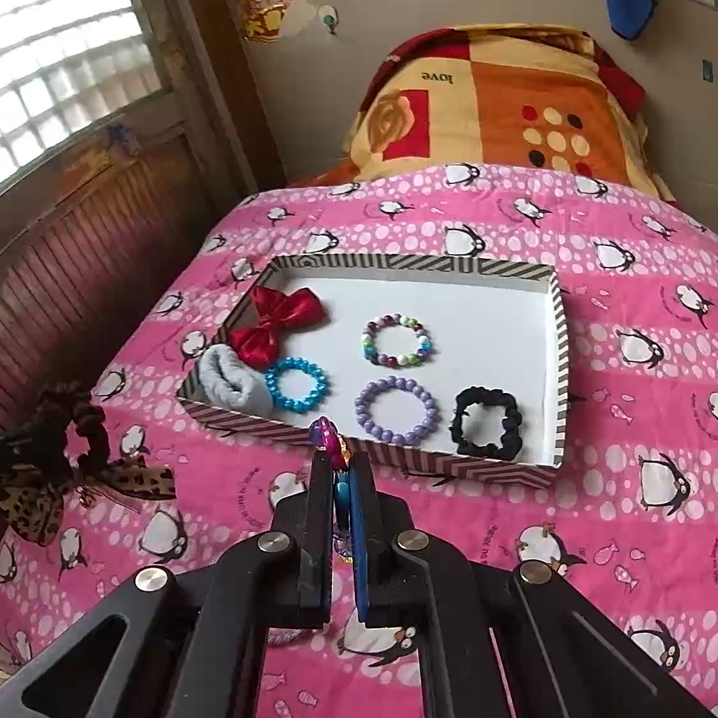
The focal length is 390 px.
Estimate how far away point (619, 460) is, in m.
0.235
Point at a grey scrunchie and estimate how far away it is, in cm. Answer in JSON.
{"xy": [228, 383], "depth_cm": 32.9}
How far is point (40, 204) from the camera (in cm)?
41.9
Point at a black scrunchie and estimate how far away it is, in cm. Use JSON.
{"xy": [487, 420], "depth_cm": 28.9}
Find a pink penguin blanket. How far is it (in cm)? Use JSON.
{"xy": [646, 485], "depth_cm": 21.3}
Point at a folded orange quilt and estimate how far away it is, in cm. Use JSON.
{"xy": [507, 109], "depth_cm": 49.3}
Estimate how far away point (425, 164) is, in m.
0.534
